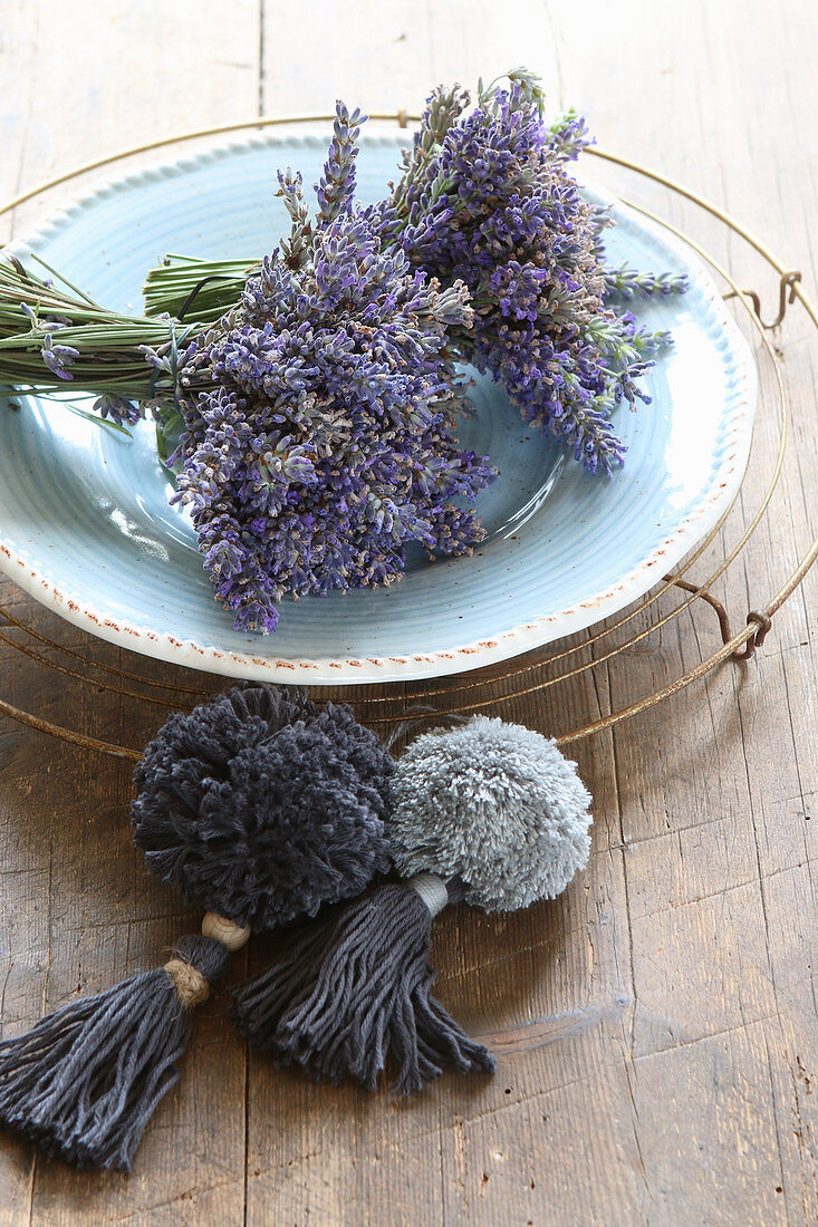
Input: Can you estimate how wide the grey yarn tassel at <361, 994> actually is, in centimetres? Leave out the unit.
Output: 6.3
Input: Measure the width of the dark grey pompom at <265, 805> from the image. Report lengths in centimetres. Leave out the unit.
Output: 7.8
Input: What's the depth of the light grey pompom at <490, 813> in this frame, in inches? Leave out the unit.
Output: 21.2
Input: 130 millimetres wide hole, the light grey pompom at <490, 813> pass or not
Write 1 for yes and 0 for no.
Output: 1
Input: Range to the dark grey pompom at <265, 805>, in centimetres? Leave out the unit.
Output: 52.1
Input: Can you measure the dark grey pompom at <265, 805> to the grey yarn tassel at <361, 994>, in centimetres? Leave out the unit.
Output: 6.6
